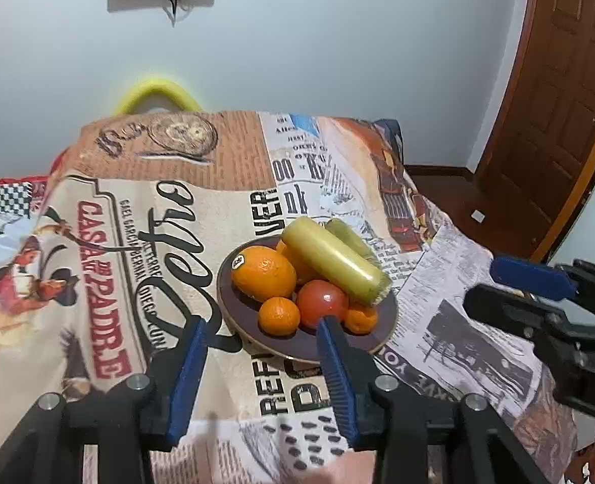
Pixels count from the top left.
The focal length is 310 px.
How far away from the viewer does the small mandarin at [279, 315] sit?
10.3 in
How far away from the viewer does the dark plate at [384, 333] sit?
11.3 in
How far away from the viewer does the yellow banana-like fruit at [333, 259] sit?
11.0 in
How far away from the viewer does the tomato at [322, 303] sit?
10.9 in
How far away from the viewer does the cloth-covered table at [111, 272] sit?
12.0 in
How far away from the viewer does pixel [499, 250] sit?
59.4 in
